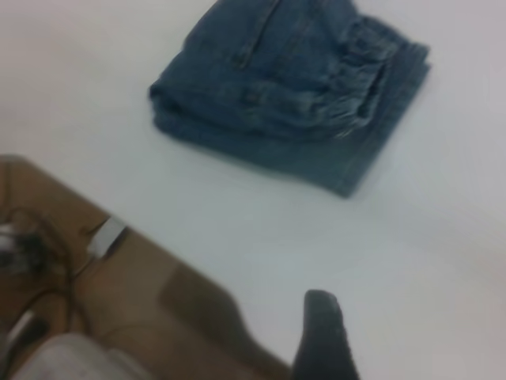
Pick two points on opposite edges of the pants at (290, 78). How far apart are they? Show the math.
Real span ~ 27.2 cm
Edge pixels: (185, 42), (400, 117)
Span in pixels = sqrt((400 - 185)**2 + (117 - 42)**2) = 228 px
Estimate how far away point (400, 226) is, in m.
0.48
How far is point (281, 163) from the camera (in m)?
0.52
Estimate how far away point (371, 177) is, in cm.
50.2
